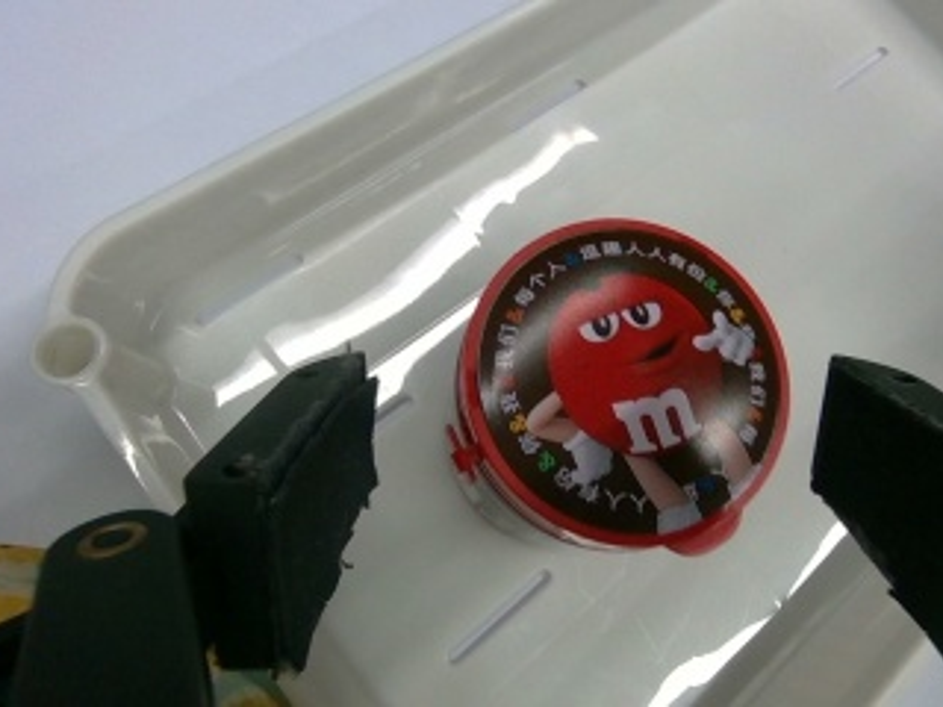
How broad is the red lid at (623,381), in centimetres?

6.4

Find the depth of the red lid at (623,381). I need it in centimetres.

12.0

